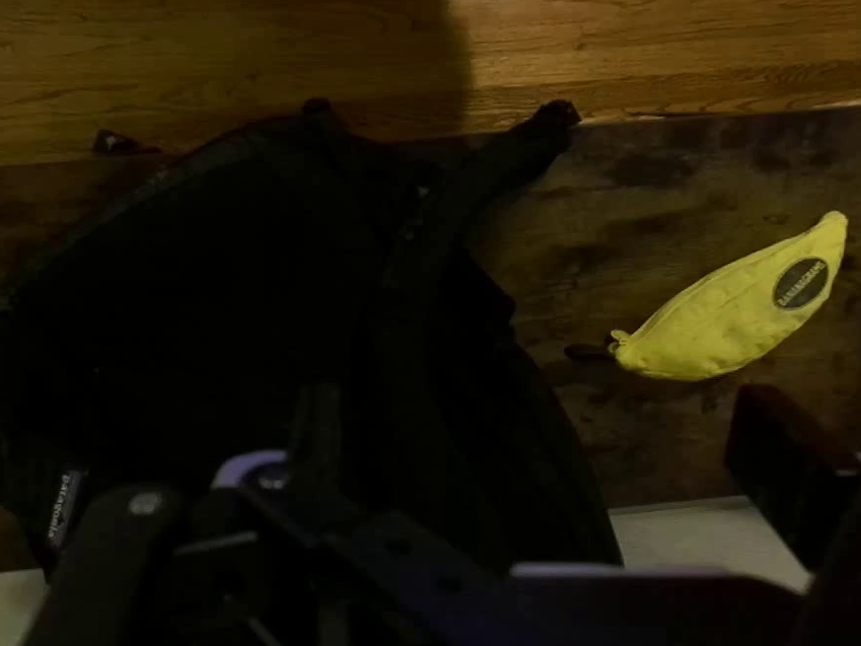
Seen from the wrist camera, is moving the banana-shaped cloth pouch at column 734, row 315 toward the bag at column 268, row 293 a move to the right or to the left?
Answer:
left
is the banana-shaped cloth pouch at column 734, row 315 less than 100 millimetres across
Write 1 for yes and 0 for no.
Answer:
1
